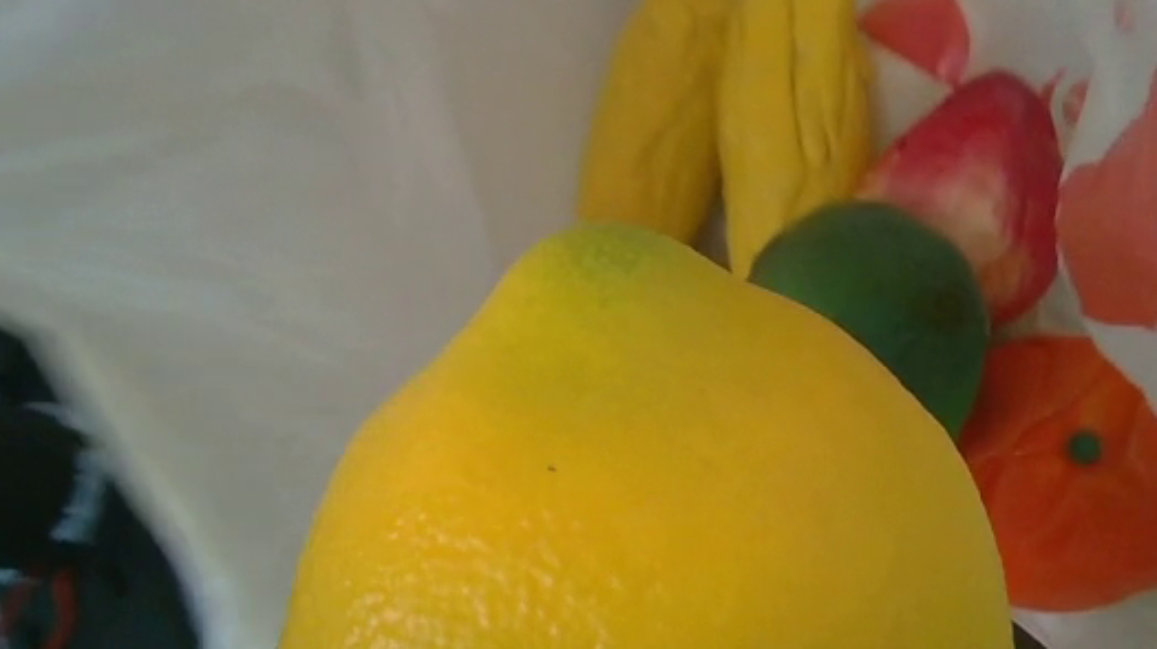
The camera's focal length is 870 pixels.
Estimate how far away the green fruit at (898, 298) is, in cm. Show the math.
Physical span ≈ 5.5 cm
Edges: (799, 221), (984, 365)
Span in pixels = √((984 - 799)² + (365 - 221)²) = 234 px
Distance = focal length × physical span / span in pixels = 870 × 5.5 / 234 = 20.4 cm
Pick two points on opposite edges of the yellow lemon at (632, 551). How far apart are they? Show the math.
Physical span ≈ 6.4 cm
Edges: (303, 551), (996, 551)
Span in pixels = 996 - 303 = 693 px
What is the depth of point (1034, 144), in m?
0.234
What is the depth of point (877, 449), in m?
0.078
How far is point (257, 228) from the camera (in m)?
0.372
